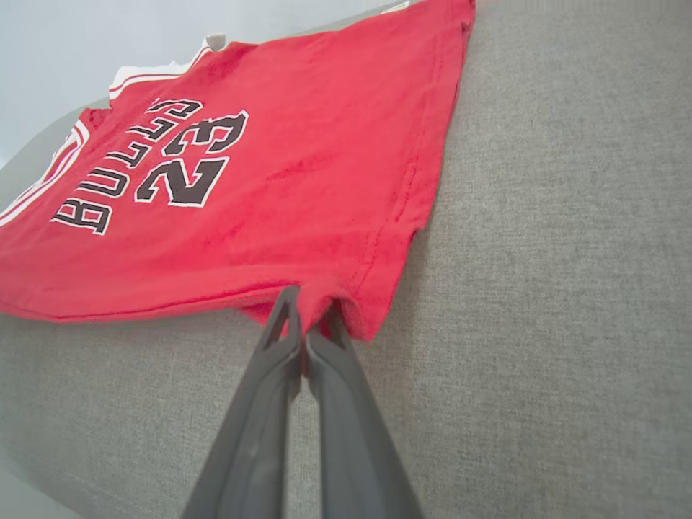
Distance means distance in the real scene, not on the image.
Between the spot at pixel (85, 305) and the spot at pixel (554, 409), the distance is 23.9 centimeters.
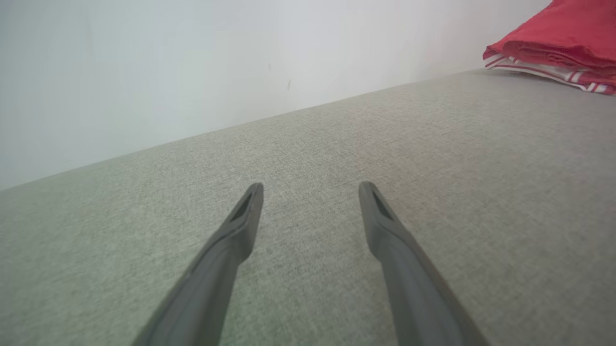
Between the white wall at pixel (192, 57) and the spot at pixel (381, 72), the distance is 40.1 centimeters.
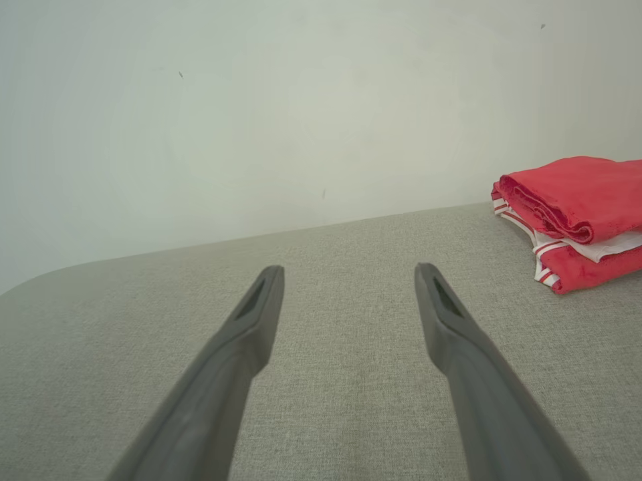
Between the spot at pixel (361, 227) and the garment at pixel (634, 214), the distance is 28.8 centimeters.
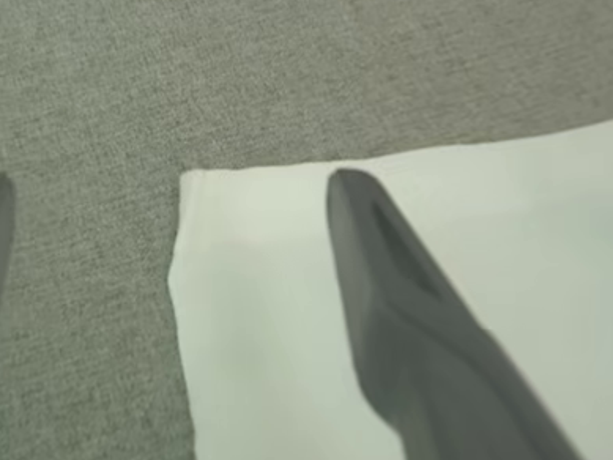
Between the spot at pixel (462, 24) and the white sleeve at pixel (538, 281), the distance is 7.9 centimeters.
